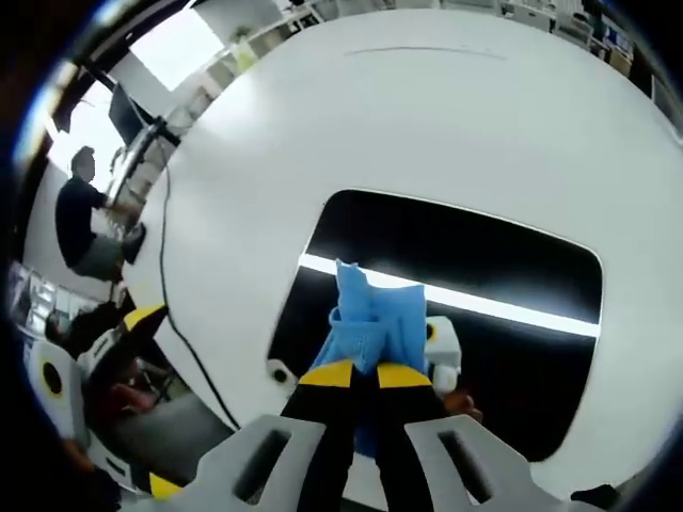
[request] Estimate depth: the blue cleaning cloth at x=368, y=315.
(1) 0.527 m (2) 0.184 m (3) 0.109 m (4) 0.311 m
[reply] 3
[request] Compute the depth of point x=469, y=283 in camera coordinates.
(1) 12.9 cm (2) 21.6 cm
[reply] 1
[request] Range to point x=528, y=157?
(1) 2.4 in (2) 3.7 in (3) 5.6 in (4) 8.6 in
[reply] 3
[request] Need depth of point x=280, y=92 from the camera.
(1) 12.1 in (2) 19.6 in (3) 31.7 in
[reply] 1
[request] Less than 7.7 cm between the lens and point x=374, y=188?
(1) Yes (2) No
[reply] 2
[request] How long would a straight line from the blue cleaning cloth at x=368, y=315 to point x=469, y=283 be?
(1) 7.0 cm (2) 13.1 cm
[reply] 1
